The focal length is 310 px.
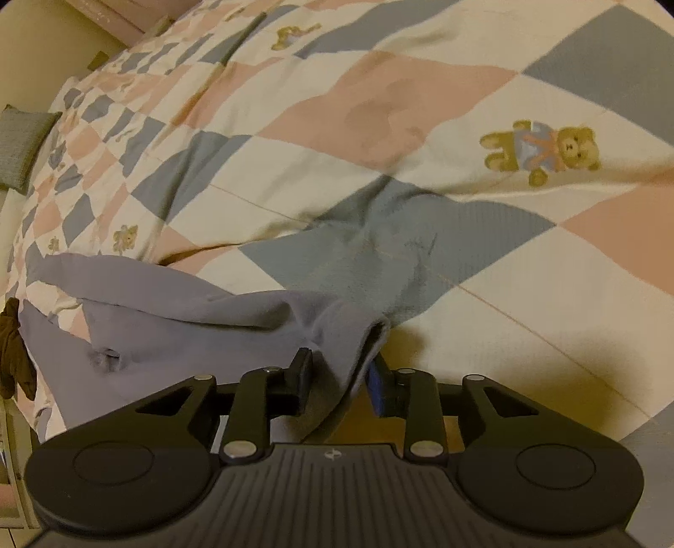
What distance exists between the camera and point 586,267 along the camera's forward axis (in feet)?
0.450

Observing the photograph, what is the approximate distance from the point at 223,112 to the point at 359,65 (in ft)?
0.629

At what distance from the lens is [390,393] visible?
0.095 meters

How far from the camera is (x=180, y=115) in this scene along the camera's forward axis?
0.396 metres

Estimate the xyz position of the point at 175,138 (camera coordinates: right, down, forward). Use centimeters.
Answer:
(-23.3, -21.8, 38.2)

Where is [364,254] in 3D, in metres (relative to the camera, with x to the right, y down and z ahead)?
(0.020, -0.022, 0.210)

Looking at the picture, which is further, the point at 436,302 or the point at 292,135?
the point at 292,135

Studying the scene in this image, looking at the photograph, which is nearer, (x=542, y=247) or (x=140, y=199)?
(x=542, y=247)

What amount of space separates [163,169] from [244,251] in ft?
0.779

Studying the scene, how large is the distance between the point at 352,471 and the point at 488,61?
27.9 cm

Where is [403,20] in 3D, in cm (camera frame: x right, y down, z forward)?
(7.2, -28.0, 23.8)

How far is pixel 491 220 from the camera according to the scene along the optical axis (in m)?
0.173

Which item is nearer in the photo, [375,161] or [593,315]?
[593,315]

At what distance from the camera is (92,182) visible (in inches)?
22.12

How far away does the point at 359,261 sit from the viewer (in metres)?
0.210

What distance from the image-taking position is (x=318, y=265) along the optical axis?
220 mm

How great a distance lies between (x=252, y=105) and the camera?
1.034ft

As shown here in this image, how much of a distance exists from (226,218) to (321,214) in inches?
4.12

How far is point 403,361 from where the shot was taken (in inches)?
7.23

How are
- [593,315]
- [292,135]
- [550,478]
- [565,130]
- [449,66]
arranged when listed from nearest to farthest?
[550,478] → [593,315] → [565,130] → [449,66] → [292,135]

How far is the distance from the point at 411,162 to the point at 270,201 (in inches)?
4.73

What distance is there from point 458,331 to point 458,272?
0.116 feet

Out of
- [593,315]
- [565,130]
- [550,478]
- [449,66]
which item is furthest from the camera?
[449,66]
